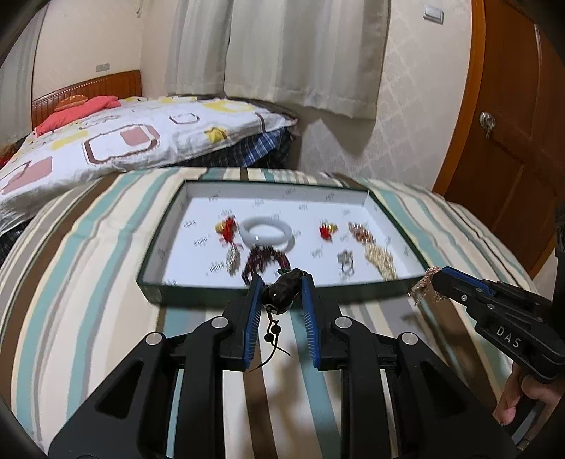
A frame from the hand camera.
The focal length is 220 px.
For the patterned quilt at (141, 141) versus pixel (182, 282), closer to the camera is pixel (182, 282).
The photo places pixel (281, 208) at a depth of 13.8 inches.
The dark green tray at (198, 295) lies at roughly 7.0 inches from the camera.
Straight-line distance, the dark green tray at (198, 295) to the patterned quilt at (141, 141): 24.3 inches.
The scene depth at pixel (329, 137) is 37.6 inches.
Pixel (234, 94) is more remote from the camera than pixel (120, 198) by 28.4 inches.
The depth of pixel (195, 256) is 9.6 inches.
